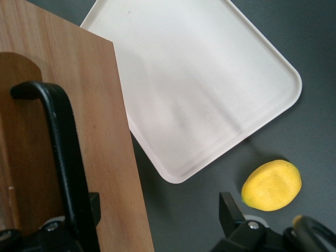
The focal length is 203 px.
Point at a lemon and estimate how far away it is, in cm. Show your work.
Pixel: (272, 185)
Opposite edges: (252, 207), (294, 164)
Apparent size = sqrt((294 - 252)**2 + (207 - 164)**2) = 60 px
Actual size ~ 8.0 cm
Distance = focal length * actual size / apparent size = 203 * 8.0 / 60 = 27.1 cm
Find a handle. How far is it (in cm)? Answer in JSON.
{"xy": [66, 157], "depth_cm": 10.2}
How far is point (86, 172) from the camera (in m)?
0.156
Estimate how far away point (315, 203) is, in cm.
27.7
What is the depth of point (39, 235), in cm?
9.1
